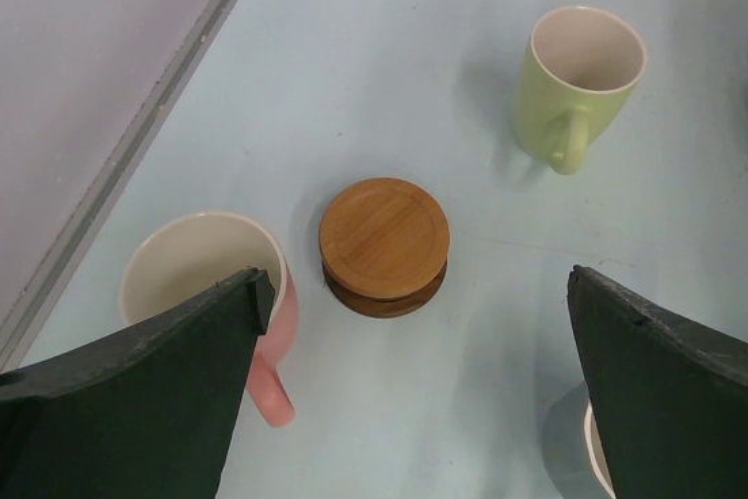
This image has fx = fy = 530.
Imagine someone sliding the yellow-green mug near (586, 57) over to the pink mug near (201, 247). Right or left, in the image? left
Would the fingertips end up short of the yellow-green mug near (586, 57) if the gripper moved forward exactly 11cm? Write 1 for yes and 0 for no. 1
